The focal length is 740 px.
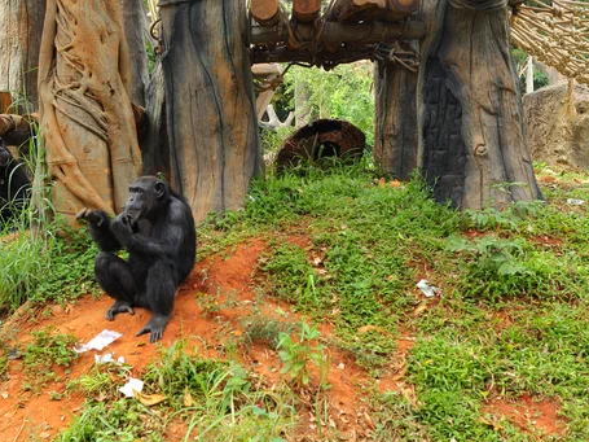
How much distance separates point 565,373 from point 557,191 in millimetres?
3037

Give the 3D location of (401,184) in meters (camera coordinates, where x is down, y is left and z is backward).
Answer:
(-0.31, -0.93, -6.43)

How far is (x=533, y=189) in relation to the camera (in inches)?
221

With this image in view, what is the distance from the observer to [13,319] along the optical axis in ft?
14.7

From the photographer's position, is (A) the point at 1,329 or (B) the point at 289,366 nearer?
(B) the point at 289,366

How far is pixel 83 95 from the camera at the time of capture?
5001 millimetres

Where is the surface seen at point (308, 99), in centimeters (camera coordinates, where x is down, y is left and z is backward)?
(-240, -28, -1463)

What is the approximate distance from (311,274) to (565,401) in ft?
5.34

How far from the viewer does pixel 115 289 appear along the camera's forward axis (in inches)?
172

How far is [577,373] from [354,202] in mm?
2195

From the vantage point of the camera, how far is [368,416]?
3706mm

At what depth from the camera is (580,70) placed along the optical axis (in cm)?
723

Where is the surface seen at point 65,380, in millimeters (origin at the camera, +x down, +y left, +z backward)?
(833, 1198, -3888)

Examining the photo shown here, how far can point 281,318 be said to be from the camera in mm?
4183

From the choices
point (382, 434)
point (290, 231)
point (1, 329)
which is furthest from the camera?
point (290, 231)

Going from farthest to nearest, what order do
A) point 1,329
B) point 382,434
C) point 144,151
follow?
point 144,151, point 1,329, point 382,434

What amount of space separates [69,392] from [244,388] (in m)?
0.90

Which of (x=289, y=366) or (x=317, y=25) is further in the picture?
(x=317, y=25)

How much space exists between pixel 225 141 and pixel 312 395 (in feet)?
7.82

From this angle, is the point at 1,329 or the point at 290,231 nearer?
the point at 1,329

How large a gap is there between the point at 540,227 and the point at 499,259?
87 cm

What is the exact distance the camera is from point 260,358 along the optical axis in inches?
155

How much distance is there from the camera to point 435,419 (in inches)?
145
